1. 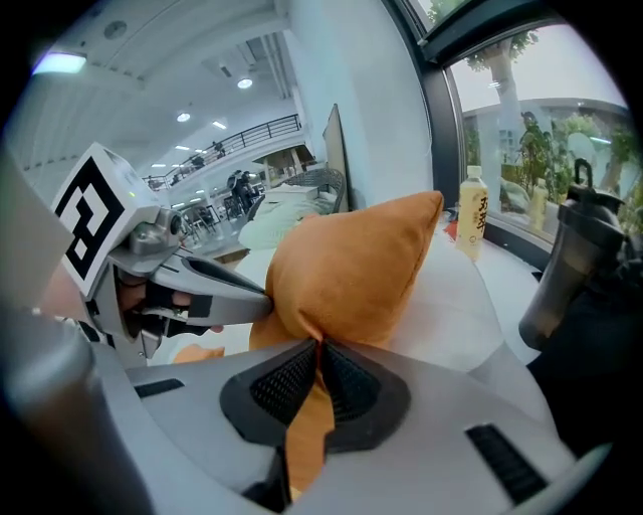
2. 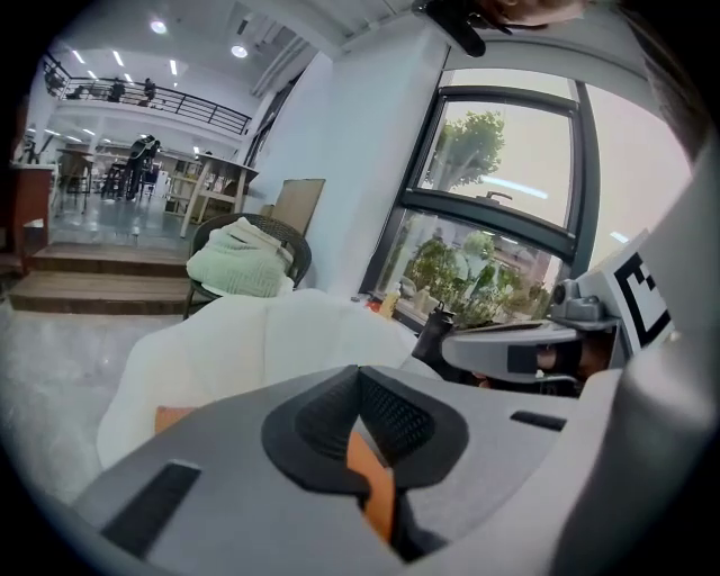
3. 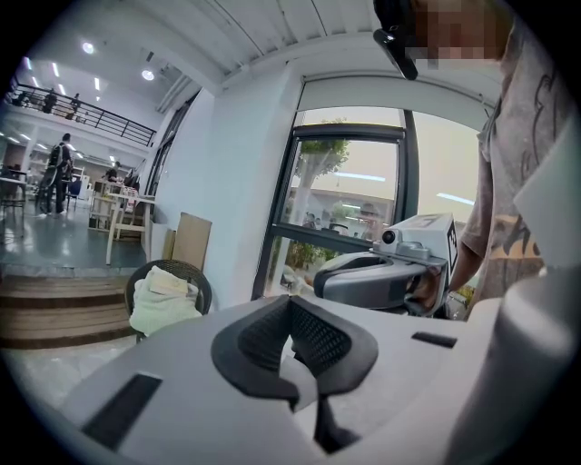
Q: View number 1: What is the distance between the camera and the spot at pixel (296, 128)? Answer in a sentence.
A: The distance from the camera to the spot at pixel (296, 128) comes out to 461.4 cm.
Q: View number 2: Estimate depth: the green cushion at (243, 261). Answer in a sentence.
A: Along the camera's viewing axis, the green cushion at (243, 261) is 53.4 cm out.
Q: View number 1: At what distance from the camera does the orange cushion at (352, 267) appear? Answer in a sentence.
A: The orange cushion at (352, 267) sits 10.6 cm from the camera.
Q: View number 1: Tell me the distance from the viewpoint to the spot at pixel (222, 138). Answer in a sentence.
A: Seen from the camera, the spot at pixel (222, 138) lies at a depth of 431.6 cm.
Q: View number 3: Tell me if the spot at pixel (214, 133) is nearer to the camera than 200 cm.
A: Yes
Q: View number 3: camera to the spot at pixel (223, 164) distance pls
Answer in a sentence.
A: The depth of the spot at pixel (223, 164) is 97.3 cm.
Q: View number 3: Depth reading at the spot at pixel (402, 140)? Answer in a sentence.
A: From the lens, the spot at pixel (402, 140) is about 66.8 cm away.
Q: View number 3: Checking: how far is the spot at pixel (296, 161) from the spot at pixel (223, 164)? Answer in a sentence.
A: The estimated distance from the spot at pixel (223, 164) to the spot at pixel (296, 161) is 58.3 cm.
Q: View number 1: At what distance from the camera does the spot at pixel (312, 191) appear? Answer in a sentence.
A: In camera coordinates, the spot at pixel (312, 191) has a depth of 64.4 cm.
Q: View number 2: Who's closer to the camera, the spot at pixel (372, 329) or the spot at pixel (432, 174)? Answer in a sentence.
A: Out of the spot at pixel (372, 329) and the spot at pixel (432, 174), closest to the camera is the spot at pixel (372, 329).
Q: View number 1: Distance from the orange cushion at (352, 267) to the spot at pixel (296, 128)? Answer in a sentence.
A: A straight line from the spot at pixel (296, 128) to the orange cushion at (352, 267) would be 686.9 cm long.
